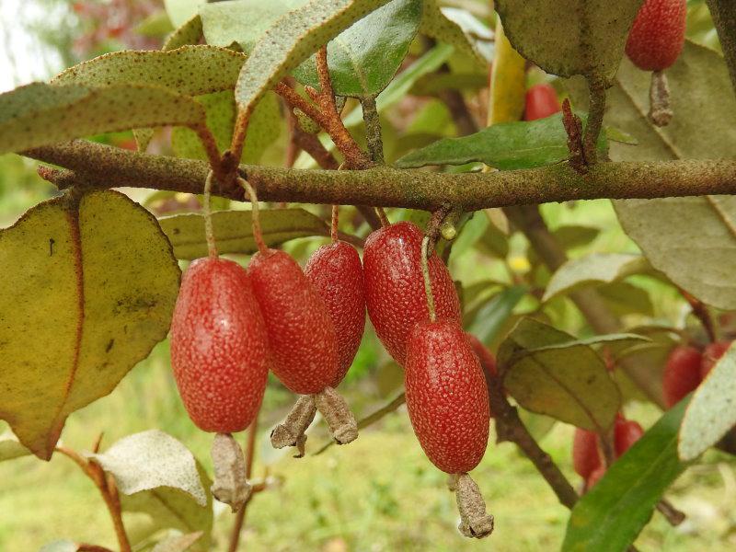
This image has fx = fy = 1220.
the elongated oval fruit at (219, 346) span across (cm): 1
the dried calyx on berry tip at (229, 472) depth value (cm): 12
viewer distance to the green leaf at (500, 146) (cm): 15
